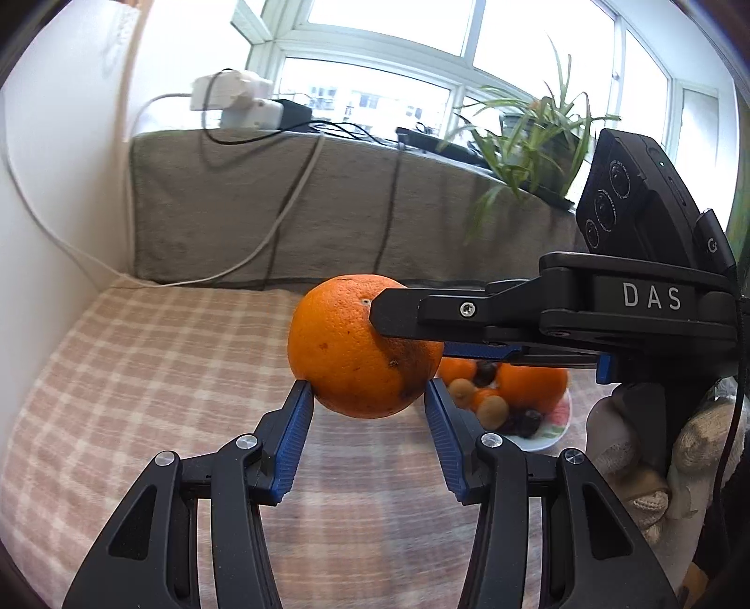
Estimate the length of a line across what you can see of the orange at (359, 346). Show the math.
True span ~ 6.7 cm
Opposite edges: (318, 285), (402, 409)
Span in pixels = sqrt((402 - 318)**2 + (409 - 285)**2) = 150 px
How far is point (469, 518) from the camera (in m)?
0.159
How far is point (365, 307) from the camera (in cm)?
12.1
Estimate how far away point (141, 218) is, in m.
0.277
